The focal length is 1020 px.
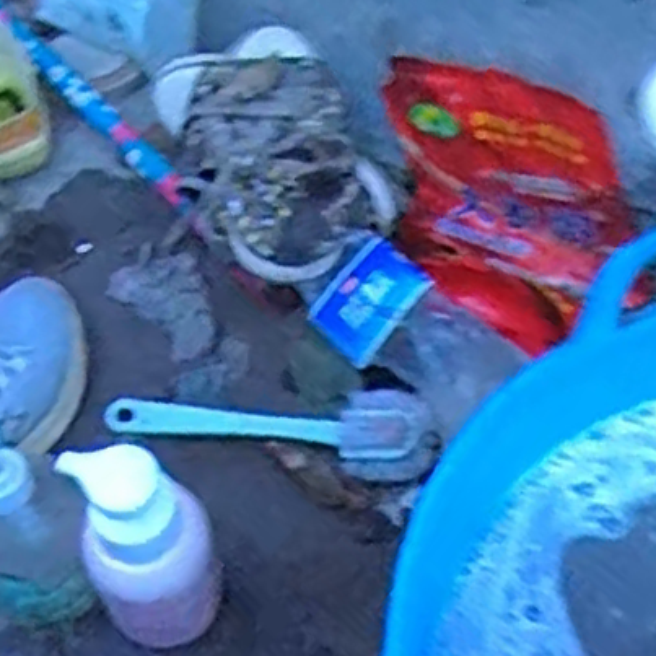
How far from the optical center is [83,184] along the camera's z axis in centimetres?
84.9

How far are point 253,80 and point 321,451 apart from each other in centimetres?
26.2

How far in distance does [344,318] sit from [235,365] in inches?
3.75

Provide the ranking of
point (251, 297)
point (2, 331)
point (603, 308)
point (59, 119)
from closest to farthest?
point (603, 308) < point (2, 331) < point (251, 297) < point (59, 119)

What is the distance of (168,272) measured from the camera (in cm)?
76.0

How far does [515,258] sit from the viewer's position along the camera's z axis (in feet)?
2.53

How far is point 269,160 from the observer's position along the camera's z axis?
66.1 cm

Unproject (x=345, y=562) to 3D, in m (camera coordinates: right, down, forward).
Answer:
(0.010, 0.140, 0.624)

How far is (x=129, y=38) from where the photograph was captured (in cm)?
86.2

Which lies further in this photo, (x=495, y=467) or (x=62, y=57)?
(x=62, y=57)

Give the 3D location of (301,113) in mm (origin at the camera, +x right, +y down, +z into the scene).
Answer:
(-18, -149, 701)

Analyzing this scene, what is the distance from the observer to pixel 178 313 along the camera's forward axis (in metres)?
0.73

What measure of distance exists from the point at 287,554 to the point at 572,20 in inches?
14.16

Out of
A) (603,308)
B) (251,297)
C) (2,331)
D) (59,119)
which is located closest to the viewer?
(603,308)

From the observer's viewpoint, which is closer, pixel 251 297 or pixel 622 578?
pixel 622 578

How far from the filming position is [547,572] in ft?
1.65

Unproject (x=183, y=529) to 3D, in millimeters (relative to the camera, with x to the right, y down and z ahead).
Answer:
(-75, 104, 528)

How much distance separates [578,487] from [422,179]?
0.33m

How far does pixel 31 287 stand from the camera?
0.71m

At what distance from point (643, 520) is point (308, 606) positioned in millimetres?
201

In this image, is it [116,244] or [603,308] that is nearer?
[603,308]

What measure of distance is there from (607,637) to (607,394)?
11.8cm

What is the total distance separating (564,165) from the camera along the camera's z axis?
66.4 cm
